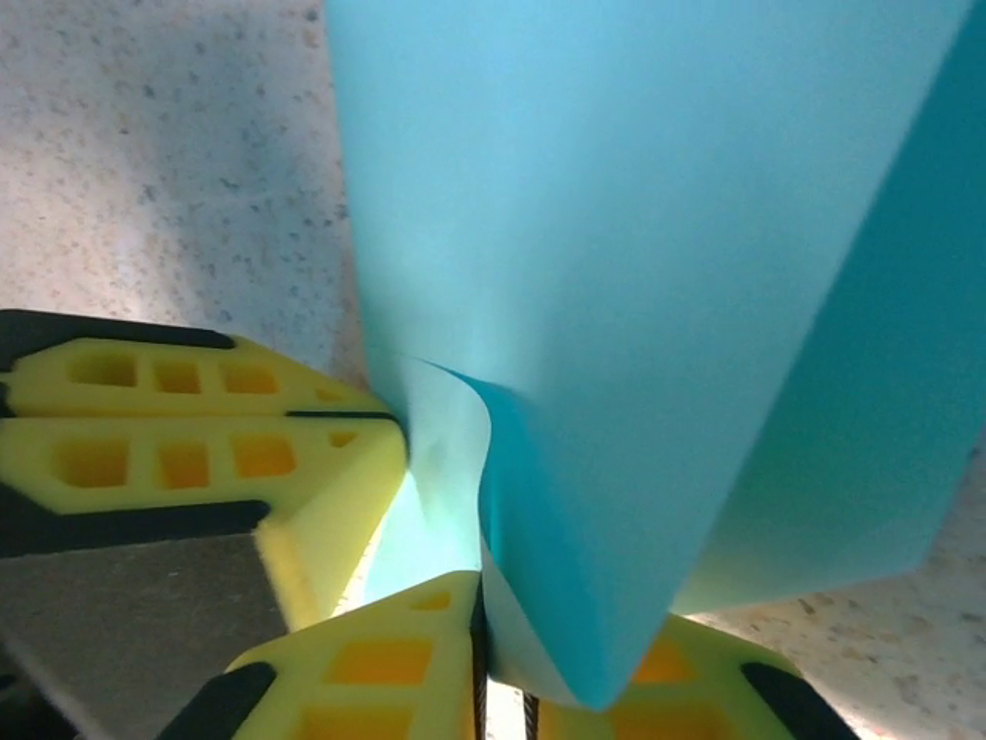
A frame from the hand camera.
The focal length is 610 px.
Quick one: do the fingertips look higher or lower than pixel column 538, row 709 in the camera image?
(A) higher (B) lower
(A)
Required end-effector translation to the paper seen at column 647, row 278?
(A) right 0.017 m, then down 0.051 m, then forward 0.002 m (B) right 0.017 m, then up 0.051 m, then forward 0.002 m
(B)
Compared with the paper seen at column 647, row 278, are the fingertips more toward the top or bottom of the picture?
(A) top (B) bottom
(B)
